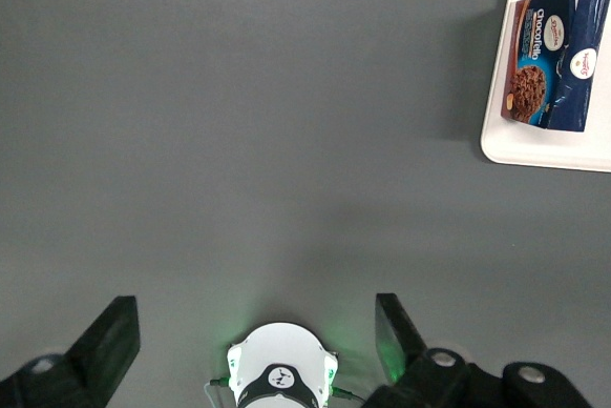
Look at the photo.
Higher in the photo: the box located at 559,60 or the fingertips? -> the box located at 559,60
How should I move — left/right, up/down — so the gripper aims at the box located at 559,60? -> right 30.5 cm / up 11.6 cm
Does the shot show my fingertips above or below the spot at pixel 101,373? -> above
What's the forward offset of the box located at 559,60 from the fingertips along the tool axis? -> 28.5 cm
